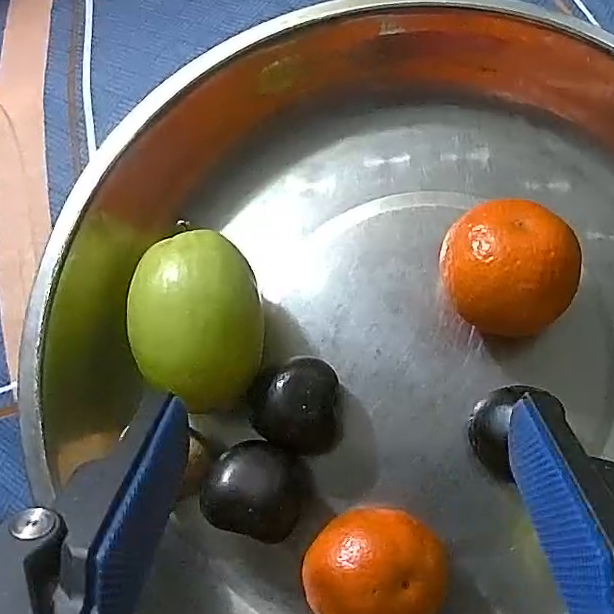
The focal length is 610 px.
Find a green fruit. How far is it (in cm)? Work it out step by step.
Pixel: (194, 309)
Opposite edges: (195, 230), (195, 411)
Apparent size = 411 - 230 = 181 px
Real size ≈ 5.0 cm
Depth = focal length × real size / apparent size = 610 × 5.0 / 181 = 16.9 cm
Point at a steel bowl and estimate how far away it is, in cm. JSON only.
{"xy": [333, 138], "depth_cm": 21.1}
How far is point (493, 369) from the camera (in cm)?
18.0
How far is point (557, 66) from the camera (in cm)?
19.3
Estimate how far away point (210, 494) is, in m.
0.155
